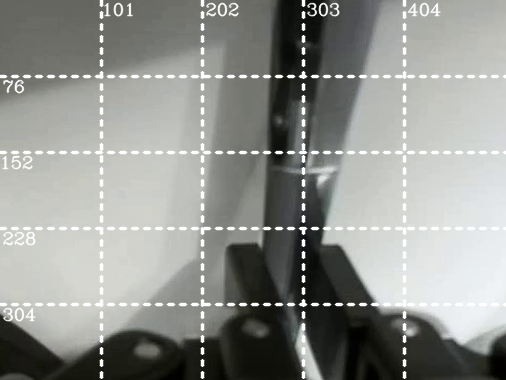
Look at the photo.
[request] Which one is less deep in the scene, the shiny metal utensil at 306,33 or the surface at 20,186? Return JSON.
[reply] {"estimate": "shiny metal utensil at 306,33"}
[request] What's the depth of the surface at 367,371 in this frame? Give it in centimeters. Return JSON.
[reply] {"estimate_cm": 13.2}
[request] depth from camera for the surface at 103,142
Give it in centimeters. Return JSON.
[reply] {"estimate_cm": 16.1}
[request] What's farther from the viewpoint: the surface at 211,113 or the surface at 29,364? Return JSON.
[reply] {"estimate": "surface at 29,364"}
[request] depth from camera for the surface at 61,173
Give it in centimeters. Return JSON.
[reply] {"estimate_cm": 16.5}
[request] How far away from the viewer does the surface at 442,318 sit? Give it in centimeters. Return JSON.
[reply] {"estimate_cm": 20.9}
